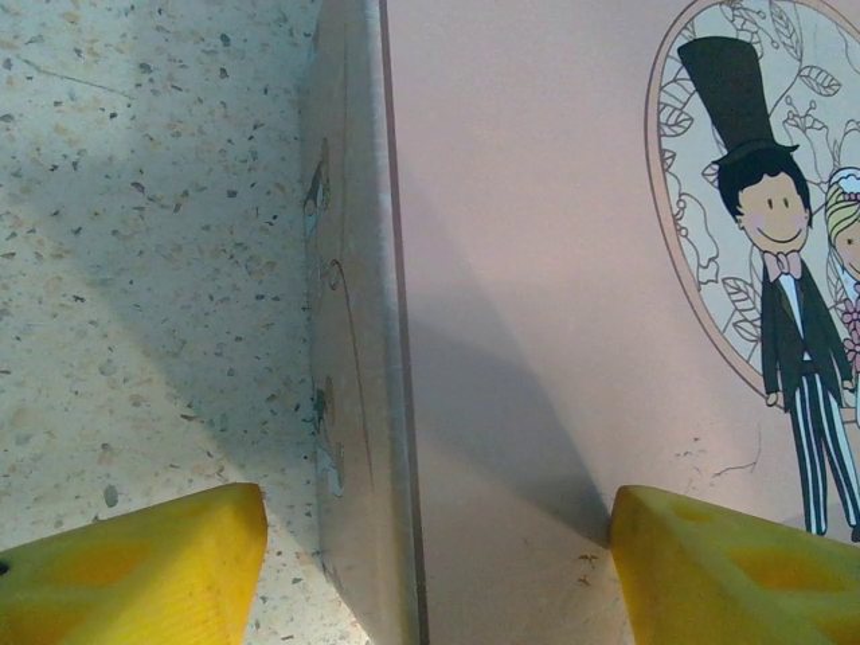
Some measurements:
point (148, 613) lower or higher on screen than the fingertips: lower
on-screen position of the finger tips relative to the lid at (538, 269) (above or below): below
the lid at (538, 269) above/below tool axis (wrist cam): 3.7 cm up
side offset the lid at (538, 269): 1.8 cm to the right
